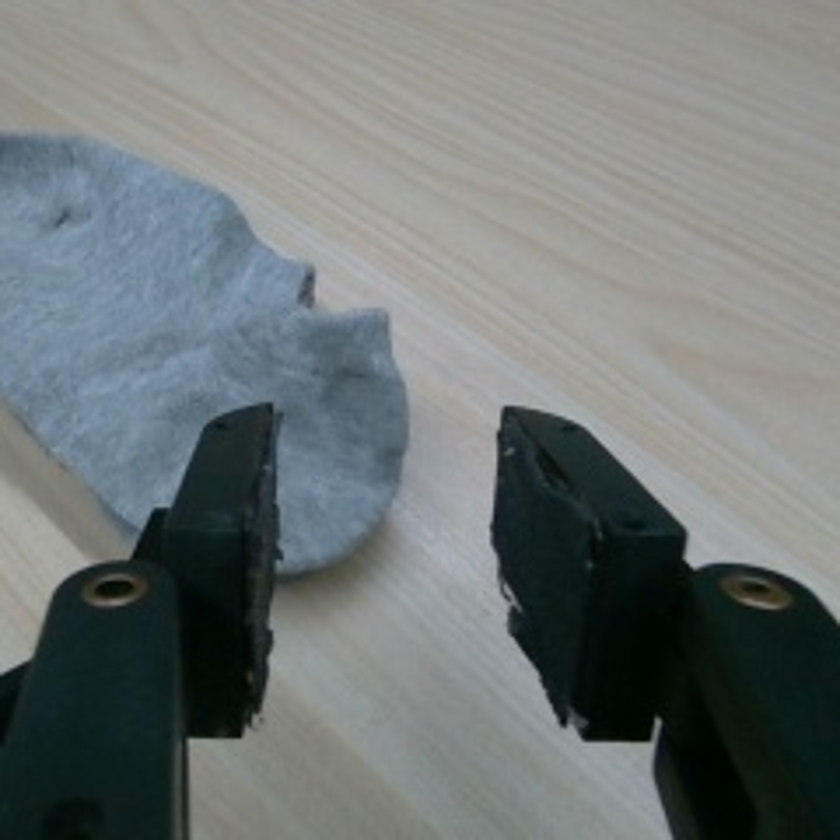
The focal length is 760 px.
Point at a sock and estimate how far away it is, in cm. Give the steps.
Pixel: (106, 295)
Endpoints: (64, 463), (243, 221)
Size in pixels = √((243 - 64)² + (463 - 221)²) = 301 px
True size ≈ 7.8 cm
Depth = focal length × true size / size in pixels = 760 × 7.8 / 301 = 19.7 cm
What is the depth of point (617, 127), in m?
0.27
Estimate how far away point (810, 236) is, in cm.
23.4
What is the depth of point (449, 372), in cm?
20.3
